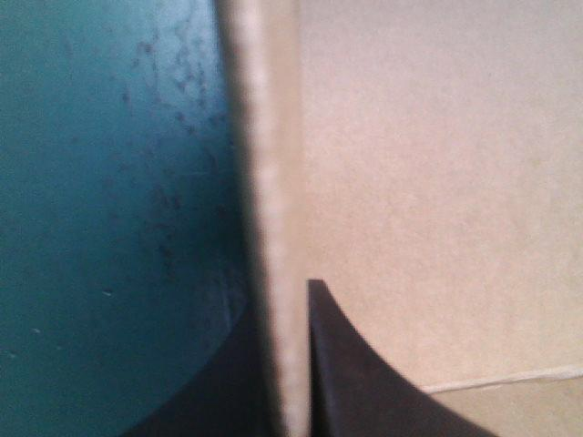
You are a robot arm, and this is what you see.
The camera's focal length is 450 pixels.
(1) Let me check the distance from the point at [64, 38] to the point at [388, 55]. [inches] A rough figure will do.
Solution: approx. 5 inches
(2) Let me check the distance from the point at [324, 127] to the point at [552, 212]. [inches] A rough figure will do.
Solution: approx. 4 inches
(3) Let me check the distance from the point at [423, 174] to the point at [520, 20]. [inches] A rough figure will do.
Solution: approx. 3 inches
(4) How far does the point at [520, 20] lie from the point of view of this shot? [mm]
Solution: approx. 185 millimetres
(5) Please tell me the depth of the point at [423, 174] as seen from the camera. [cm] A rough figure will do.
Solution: approx. 19 centimetres
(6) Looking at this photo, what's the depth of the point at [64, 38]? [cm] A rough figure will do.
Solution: approx. 17 centimetres
